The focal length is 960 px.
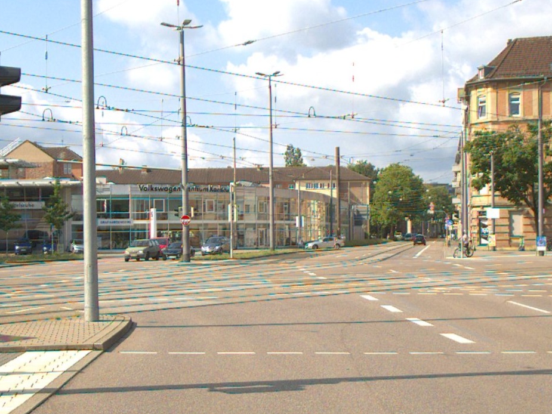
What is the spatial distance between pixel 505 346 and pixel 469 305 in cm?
821

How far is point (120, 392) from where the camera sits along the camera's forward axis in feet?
31.8

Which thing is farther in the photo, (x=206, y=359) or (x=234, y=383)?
(x=206, y=359)

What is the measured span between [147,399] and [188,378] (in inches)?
59.9

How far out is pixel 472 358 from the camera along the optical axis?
1338 centimetres

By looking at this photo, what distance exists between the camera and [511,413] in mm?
8963

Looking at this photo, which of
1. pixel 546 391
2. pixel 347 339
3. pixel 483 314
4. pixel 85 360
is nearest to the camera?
pixel 546 391

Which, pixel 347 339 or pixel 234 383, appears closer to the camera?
pixel 234 383

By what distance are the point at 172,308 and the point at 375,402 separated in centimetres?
1222

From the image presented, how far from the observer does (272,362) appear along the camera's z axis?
12.4m

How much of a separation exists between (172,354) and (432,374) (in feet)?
11.8

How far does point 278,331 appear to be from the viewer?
653 inches

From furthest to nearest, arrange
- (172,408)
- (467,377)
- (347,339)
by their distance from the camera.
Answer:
1. (347,339)
2. (467,377)
3. (172,408)

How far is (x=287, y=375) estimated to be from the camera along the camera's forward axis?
11179 millimetres

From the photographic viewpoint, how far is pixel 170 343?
1440 centimetres

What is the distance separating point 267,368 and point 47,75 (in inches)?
674

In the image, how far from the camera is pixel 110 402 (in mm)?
9129

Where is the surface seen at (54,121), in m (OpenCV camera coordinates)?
(-7.54, -2.78, 32.47)

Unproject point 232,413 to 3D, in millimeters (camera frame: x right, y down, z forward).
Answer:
(-399, 1794, 8706)

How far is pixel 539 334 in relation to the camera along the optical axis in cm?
1672

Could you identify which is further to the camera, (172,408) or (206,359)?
(206,359)

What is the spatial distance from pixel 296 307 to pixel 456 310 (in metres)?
3.50

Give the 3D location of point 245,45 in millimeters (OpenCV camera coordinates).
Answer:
(-695, -3458, 21827)
